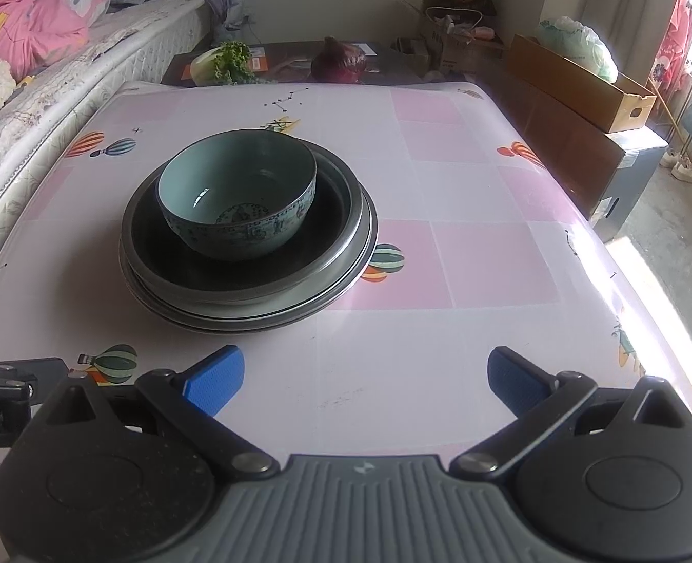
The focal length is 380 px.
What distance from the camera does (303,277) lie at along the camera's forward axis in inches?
9.04

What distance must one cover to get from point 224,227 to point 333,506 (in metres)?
0.20

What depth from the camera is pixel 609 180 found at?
77.3cm

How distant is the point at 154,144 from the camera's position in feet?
1.35

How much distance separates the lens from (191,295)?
0.703ft

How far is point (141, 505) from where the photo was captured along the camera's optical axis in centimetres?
4.4

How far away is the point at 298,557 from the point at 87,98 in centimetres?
85.0

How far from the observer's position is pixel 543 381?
92 mm

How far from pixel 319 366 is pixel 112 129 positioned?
1.474ft

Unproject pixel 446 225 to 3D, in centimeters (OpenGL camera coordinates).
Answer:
(9.2, 5.1, -34.4)

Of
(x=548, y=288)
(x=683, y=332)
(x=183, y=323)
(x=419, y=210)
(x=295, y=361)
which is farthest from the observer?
(x=683, y=332)

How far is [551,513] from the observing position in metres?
0.04

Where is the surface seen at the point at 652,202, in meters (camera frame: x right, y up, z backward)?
(1.411, 0.343, -1.331)

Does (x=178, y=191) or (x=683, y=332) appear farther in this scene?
(x=683, y=332)

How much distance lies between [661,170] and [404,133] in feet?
6.91

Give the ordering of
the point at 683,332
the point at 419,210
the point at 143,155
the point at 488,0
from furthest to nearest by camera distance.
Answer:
the point at 488,0, the point at 683,332, the point at 143,155, the point at 419,210

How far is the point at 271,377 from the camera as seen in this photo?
0.24 m

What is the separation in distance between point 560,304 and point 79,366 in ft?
1.26

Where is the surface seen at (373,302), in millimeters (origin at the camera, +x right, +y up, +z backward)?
(20, -15, -285)

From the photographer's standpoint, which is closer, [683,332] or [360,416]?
[360,416]

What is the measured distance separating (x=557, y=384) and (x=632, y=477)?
4.4 centimetres

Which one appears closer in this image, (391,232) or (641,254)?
(391,232)

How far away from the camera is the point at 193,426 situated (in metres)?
0.07
